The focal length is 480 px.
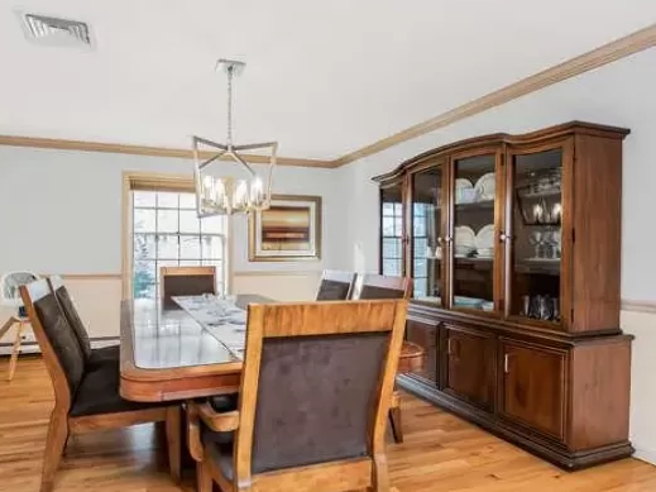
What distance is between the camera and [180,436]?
7.40 ft

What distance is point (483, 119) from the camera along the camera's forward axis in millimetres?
3718

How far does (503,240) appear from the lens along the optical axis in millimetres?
2980

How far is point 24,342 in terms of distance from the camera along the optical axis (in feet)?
14.7

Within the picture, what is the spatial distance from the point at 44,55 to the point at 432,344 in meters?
3.03

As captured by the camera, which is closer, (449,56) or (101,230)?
(449,56)

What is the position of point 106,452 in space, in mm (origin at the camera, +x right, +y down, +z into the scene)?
(-1206, 1123, 2508)

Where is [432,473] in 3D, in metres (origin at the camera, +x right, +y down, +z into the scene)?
(0.51, 1.13, 2.45)

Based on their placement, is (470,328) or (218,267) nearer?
(470,328)

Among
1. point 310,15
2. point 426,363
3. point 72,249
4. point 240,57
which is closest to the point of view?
point 310,15

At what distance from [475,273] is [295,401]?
2008mm

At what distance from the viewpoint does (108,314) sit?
478 cm

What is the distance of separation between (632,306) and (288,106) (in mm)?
2518

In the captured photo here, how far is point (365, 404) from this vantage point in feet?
5.61

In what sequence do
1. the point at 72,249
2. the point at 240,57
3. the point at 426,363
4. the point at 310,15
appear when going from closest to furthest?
the point at 310,15
the point at 240,57
the point at 426,363
the point at 72,249

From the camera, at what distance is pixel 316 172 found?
5834mm

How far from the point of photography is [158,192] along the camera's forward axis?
16.9ft

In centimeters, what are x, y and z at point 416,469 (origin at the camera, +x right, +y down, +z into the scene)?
(44, 113, 248)

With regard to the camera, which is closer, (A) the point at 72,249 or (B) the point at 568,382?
(B) the point at 568,382

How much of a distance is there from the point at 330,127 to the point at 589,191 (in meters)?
2.23

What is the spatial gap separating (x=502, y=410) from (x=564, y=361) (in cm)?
55

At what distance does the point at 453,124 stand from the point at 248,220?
249 cm

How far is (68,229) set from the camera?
464cm
